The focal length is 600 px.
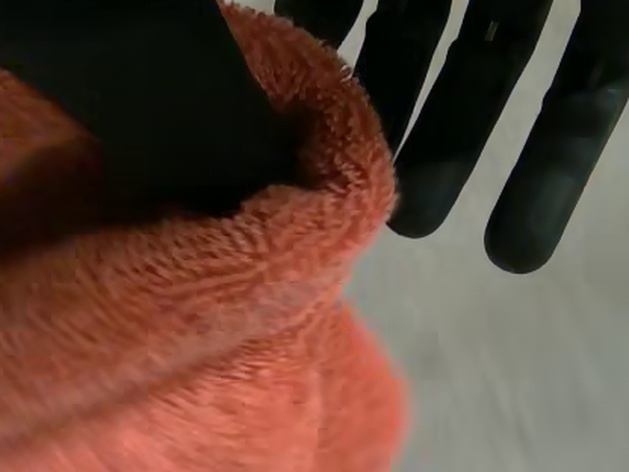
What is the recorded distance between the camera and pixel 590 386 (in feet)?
1.88

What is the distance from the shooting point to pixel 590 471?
0.55 m

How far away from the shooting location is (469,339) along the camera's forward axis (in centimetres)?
63.2

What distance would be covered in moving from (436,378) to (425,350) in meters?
0.03

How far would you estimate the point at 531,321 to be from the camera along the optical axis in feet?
2.01

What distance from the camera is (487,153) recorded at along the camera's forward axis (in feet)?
2.25

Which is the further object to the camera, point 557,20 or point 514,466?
point 557,20

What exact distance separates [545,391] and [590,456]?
7.2 cm

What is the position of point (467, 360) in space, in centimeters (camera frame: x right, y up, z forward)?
(16.3, -13.3, 62.6)

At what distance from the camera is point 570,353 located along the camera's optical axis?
0.59 meters

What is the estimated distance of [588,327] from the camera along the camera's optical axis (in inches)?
23.19

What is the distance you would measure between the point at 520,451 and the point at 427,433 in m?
0.10

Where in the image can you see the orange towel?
(85,395)

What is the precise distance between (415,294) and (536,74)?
0.29m

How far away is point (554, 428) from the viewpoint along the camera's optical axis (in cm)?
57.4

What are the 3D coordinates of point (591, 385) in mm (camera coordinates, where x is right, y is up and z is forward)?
(274, -147, 572)
